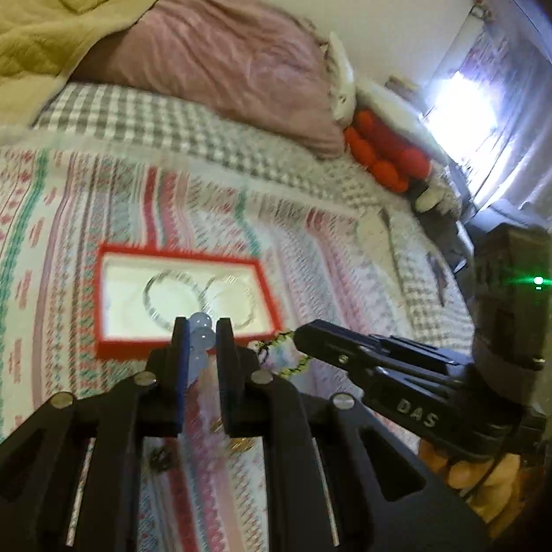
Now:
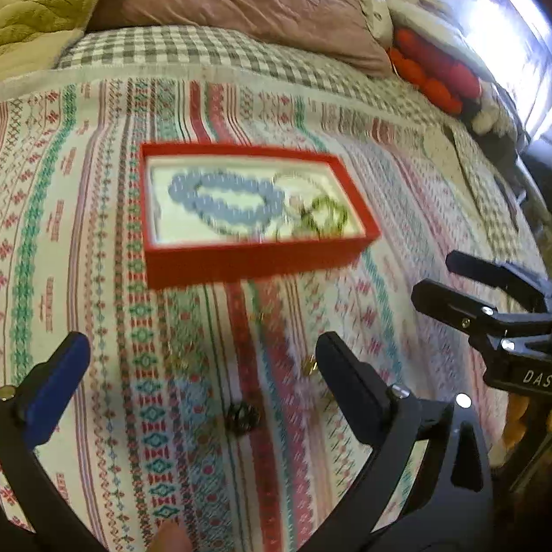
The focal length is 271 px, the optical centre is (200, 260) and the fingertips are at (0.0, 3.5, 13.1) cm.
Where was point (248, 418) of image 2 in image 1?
[167, 459]
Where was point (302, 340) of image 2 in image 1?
[212, 406]
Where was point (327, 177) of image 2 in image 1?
[249, 279]
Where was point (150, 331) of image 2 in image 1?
[95, 390]
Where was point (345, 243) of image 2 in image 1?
[252, 339]
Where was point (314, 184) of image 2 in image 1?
[238, 285]
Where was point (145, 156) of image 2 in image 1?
[102, 253]
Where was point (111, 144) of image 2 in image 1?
[73, 221]
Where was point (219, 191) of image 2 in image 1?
[159, 290]
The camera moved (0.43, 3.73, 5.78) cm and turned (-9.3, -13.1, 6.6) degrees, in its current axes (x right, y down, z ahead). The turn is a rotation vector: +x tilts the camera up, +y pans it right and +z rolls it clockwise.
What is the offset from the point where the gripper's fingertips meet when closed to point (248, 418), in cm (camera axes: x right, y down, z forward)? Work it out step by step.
Match in image 1: (167, 459)
Lens distortion: too large to triangulate
Depth ~ 15.2 cm
Right of the camera ~ 3.1 cm
Down from the camera ~ 10.3 cm
Offset = (right, down, depth) - fingertips = (3.1, 10.3, 15.2) - (0.0, 3.5, 13.1) = (3.1, 6.8, 2.1) cm
If I closed now, would that point be between the fingertips? no
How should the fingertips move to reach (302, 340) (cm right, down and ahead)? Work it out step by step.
Match in image 1: (212, 406)
Lens distortion: too large to triangulate
Depth ~ 18.2 cm
Right of the camera ~ 7.5 cm
Down from the camera ~ 5.9 cm
Offset = (right, down, depth) - fingertips = (7.5, 5.9, 18.2) - (0.0, 3.5, 13.1) = (7.5, 2.4, 5.1) cm
If I closed now, would that point be between the fingertips? no
